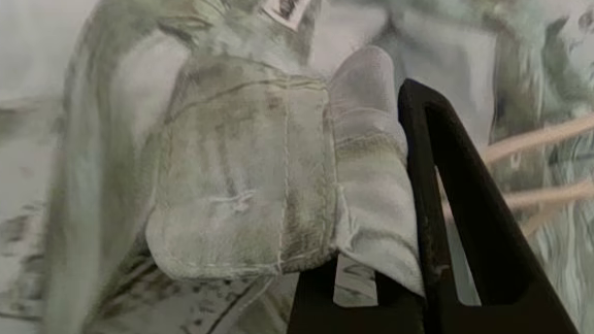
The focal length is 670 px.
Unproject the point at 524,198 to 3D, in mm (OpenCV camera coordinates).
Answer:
(118, 16, 343)

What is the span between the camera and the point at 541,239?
0.336 meters

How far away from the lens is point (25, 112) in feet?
1.010

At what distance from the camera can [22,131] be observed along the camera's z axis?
11.94 inches

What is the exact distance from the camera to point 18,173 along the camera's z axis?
0.290 m

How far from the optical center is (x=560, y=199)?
347 mm

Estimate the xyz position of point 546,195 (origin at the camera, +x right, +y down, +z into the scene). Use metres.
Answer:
(0.131, 0.015, 0.346)

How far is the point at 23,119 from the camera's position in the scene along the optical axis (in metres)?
0.306

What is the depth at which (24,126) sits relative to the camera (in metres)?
0.305

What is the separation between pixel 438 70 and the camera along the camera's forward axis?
34.6 centimetres

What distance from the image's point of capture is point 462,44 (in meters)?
0.345
